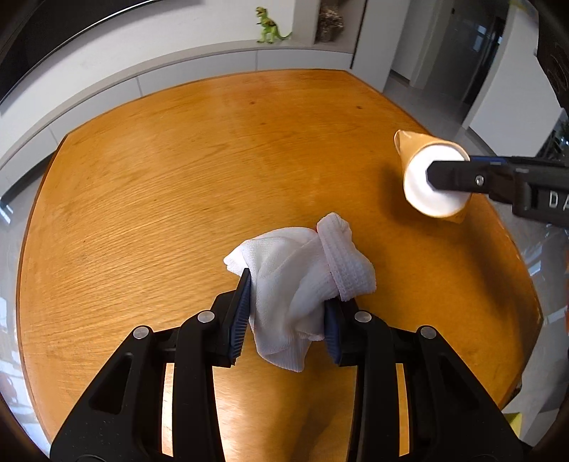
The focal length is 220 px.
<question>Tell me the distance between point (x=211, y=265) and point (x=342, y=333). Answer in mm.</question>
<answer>144 mm.</answer>
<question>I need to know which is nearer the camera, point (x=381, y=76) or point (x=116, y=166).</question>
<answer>Point (x=116, y=166).</answer>
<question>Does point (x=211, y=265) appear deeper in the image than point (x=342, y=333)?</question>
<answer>Yep.</answer>
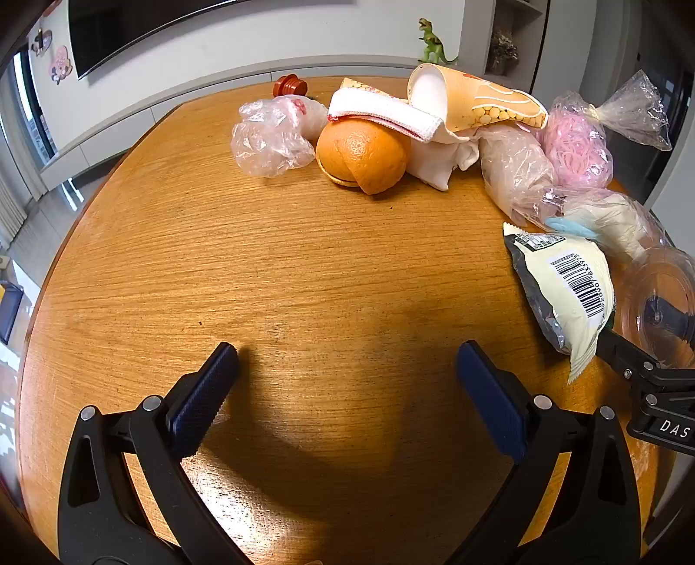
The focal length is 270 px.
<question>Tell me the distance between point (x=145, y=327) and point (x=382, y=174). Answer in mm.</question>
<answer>168 mm.</answer>
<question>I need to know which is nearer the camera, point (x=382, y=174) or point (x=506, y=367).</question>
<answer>Point (x=506, y=367).</answer>
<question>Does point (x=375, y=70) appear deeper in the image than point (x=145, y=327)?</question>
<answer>Yep.</answer>
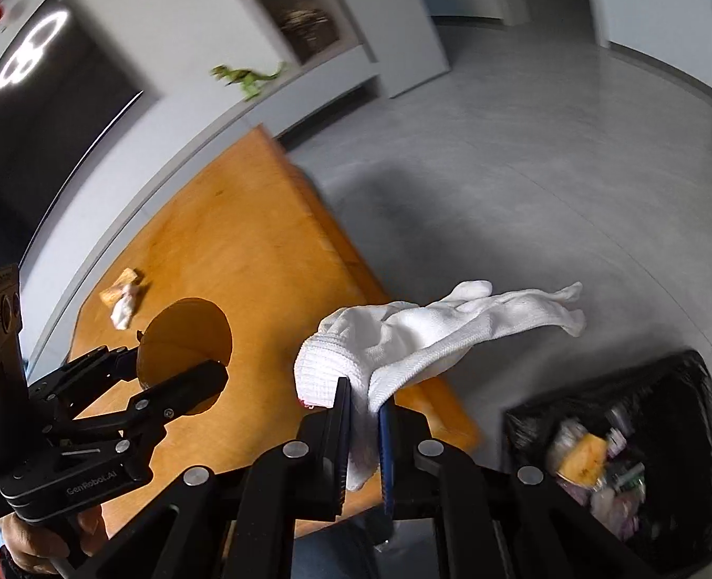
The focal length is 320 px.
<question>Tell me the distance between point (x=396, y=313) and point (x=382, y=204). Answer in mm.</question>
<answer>853 mm.</answer>
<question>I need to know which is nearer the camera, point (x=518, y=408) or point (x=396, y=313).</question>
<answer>Point (x=396, y=313).</answer>
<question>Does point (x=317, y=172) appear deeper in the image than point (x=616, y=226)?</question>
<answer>Yep.</answer>
